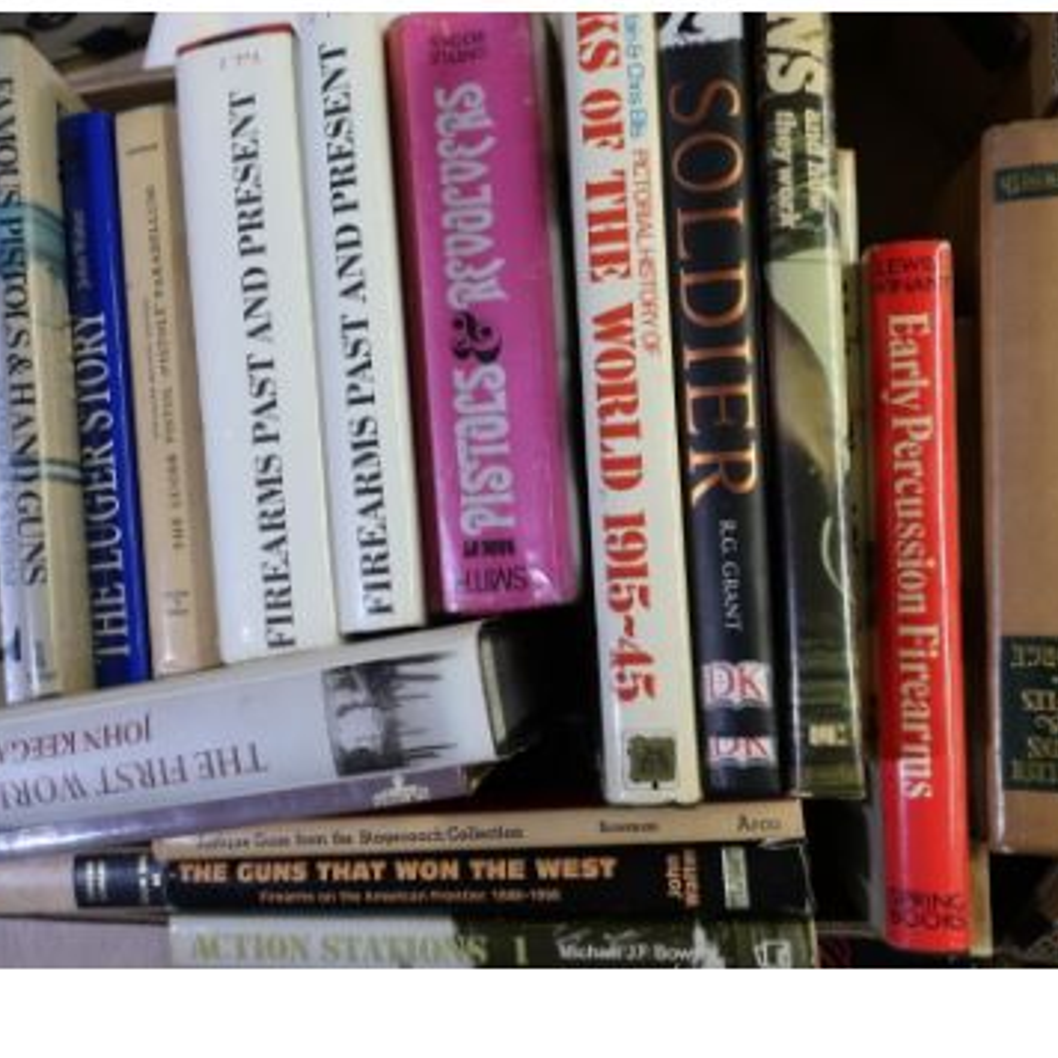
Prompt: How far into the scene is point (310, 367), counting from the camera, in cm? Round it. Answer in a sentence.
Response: Point (310, 367) lies at roughly 50 cm from the camera.

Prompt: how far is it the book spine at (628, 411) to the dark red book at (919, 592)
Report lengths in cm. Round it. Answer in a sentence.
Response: Taking depth into account, the book spine at (628, 411) and the dark red book at (919, 592) are 12 cm apart.

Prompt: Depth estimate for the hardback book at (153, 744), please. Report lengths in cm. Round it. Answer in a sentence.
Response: Along the camera's viewing axis, the hardback book at (153, 744) is 49 cm out.

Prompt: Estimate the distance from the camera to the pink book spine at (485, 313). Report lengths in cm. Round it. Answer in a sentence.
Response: From the viewpoint of this photo, the pink book spine at (485, 313) is 48 cm away.

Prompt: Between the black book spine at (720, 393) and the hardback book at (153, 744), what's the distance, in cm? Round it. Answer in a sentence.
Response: The black book spine at (720, 393) and the hardback book at (153, 744) sit about 22 cm from each other.

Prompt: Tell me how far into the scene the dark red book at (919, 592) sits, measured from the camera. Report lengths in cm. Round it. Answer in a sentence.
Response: Judging by eye, the dark red book at (919, 592) is 50 cm from the camera.

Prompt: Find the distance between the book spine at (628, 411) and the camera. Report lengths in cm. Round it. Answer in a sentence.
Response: Looking through the camera, the book spine at (628, 411) is about 48 cm away.

